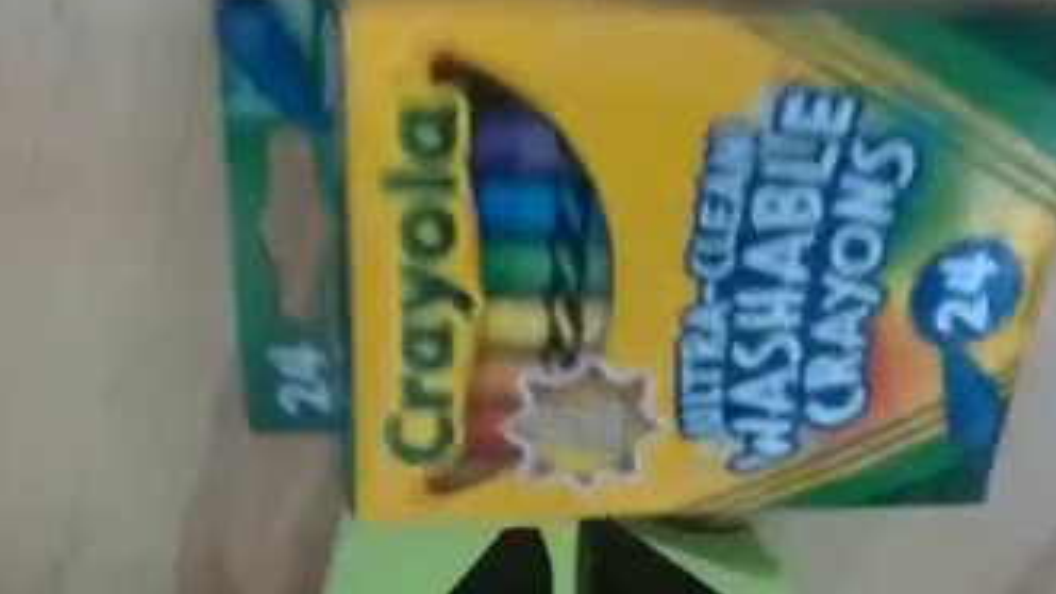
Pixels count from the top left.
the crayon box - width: 72 millimetres.
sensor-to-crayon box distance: 139 millimetres.
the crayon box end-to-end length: 120 millimetres.
